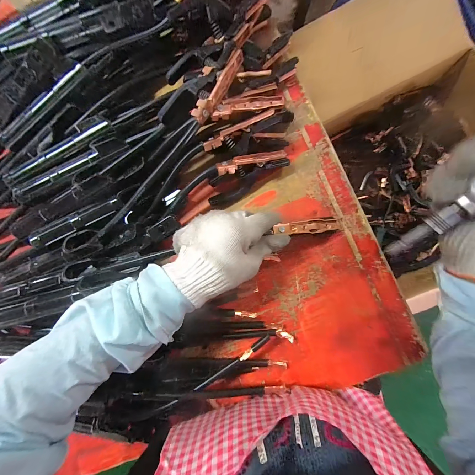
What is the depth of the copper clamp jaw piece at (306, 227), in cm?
27.7
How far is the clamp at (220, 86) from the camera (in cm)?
25.5
